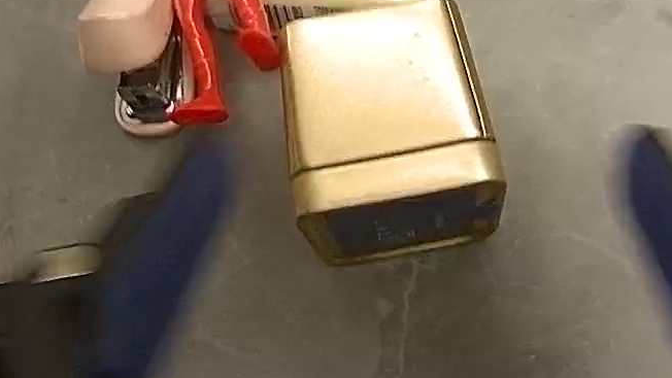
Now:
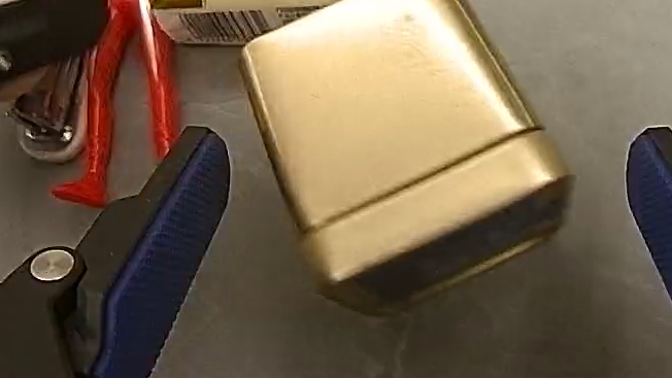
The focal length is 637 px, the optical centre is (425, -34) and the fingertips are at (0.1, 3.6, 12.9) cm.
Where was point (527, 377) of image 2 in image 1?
[511, 319]
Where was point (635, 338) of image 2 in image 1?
[600, 291]
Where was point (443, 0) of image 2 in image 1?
[446, 26]
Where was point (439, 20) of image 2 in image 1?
[439, 40]
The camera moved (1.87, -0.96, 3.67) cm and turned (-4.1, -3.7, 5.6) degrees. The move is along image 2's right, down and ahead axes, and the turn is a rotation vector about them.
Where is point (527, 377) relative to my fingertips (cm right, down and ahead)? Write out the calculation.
Match in image 1: (511, 319)
Lens distortion: too large to triangulate
Depth by eye: about 11.4 cm
Right of the camera: about 2.2 cm
Down from the camera: about 8.8 cm
From the fingertips = (right, down, depth) - fingertips = (2.2, 8.8, 11.4) - (0.1, 3.6, 12.9) = (2.1, 5.2, -1.5) cm
Is that point where the fingertips would close? no
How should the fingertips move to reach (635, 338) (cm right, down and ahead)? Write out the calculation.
Match in image 1: (600, 291)
Lens distortion: too large to triangulate
Depth by eye: about 11.5 cm
Right of the camera: about 4.5 cm
Down from the camera: about 8.1 cm
From the fingertips = (right, down, depth) - fingertips = (4.5, 8.1, 11.5) - (0.1, 3.6, 12.9) = (4.4, 4.5, -1.4) cm
Is that point where the fingertips would close? no
